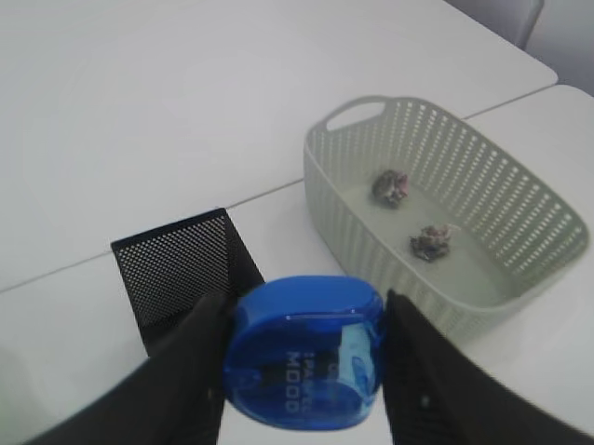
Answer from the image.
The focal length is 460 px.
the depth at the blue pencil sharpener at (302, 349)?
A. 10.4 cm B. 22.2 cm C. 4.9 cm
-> A.
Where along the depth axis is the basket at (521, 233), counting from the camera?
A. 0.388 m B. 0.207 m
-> A.
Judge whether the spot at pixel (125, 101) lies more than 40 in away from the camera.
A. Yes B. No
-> B.
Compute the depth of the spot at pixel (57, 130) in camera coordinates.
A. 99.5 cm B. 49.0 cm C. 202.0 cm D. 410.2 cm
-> B.
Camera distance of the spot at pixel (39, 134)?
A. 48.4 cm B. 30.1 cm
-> A.
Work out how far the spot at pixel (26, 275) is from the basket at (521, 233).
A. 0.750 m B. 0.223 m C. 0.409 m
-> C.
